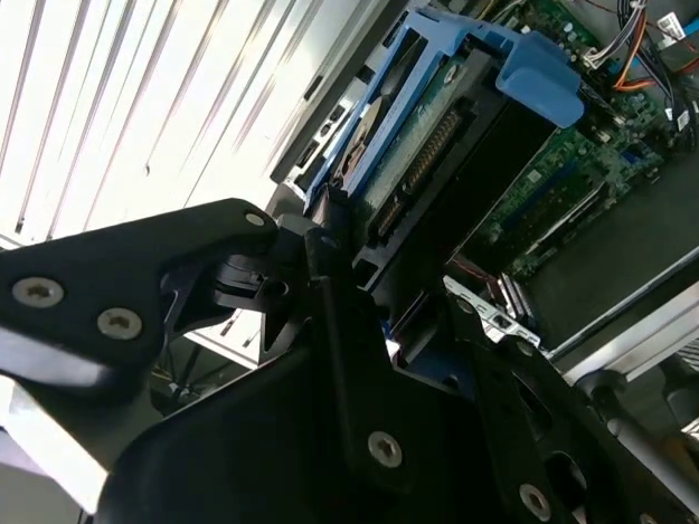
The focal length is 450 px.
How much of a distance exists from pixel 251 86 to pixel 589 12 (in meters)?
0.352

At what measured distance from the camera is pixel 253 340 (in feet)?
2.309

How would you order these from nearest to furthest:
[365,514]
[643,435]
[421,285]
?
[365,514] < [421,285] < [643,435]

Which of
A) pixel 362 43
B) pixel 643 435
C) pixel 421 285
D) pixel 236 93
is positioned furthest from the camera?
pixel 643 435

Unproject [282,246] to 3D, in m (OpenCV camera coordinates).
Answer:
(-0.017, -0.004, 0.116)

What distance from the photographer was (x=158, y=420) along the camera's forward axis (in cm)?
6.7

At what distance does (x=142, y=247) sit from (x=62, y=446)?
0.037 metres

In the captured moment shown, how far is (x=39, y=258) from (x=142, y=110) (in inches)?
20.09

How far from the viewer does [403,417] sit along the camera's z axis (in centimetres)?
7.2

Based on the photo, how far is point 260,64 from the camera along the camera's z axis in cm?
47.7

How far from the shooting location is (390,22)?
0.300 meters

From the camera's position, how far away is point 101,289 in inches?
2.84

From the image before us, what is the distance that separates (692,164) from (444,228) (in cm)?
47.4

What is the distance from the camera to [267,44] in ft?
1.530

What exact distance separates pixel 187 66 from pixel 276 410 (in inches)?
19.85

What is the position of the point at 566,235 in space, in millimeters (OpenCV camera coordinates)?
(269, -33, 549)

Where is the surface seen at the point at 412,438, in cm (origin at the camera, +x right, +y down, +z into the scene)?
(1.0, 2.8, 6.9)

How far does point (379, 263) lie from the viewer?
0.132 m

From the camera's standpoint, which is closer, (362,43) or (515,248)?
(362,43)

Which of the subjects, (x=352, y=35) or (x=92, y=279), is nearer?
(x=92, y=279)

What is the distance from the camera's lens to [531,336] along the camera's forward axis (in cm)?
44.0

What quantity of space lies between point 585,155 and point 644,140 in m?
0.060

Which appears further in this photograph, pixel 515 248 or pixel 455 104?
pixel 515 248
